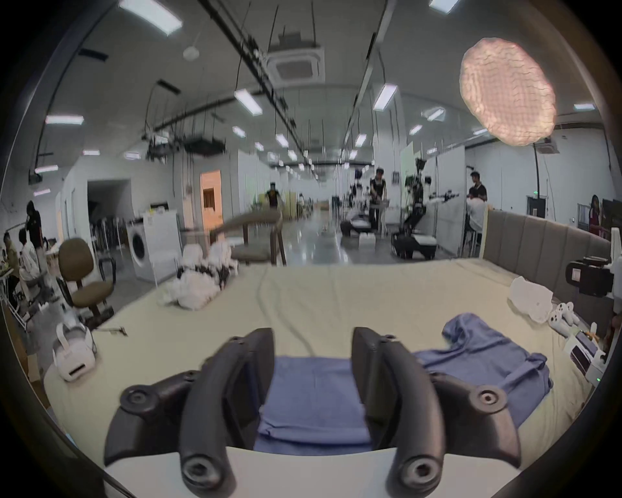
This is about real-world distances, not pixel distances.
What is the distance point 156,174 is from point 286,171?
5.403 meters

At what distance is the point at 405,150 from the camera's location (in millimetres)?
3538

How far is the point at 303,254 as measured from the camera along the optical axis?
10.220 feet

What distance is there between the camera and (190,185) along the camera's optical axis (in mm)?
6183

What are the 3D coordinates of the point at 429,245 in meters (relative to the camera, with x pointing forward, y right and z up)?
(2.360, 1.747, 0.053)

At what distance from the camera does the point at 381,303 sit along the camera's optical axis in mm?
603

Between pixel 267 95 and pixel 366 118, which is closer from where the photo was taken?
pixel 267 95

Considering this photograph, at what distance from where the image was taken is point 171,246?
1991mm

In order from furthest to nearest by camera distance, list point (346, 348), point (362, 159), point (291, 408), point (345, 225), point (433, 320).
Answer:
point (362, 159), point (345, 225), point (433, 320), point (346, 348), point (291, 408)

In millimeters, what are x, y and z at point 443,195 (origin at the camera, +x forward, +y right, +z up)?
(2177, 1935, 786)

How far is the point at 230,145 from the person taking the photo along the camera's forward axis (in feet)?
20.090

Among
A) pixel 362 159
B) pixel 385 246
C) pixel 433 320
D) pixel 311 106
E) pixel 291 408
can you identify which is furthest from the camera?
pixel 362 159

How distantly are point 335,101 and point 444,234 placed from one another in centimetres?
591.0

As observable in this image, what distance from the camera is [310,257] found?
2930mm

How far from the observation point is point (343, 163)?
696.9 centimetres

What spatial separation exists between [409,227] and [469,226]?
54.45 inches

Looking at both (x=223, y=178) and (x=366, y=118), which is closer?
(x=366, y=118)

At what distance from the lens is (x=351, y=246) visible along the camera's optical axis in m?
3.471

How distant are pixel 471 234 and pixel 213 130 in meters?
8.575

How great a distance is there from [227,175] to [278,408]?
300.73 inches

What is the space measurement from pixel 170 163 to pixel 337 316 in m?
8.486

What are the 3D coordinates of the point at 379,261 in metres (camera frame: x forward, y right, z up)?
(2.556, 0.984, -0.170)
